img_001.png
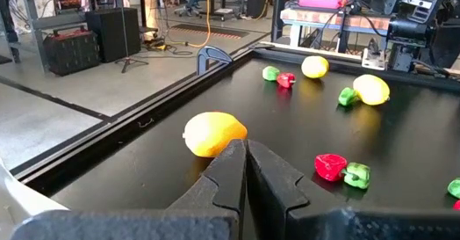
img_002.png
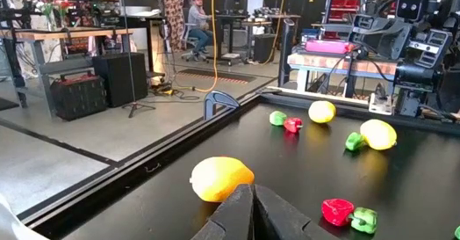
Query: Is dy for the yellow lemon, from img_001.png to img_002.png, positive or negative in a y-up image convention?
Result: Negative
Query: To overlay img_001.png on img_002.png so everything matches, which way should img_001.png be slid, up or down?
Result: Down
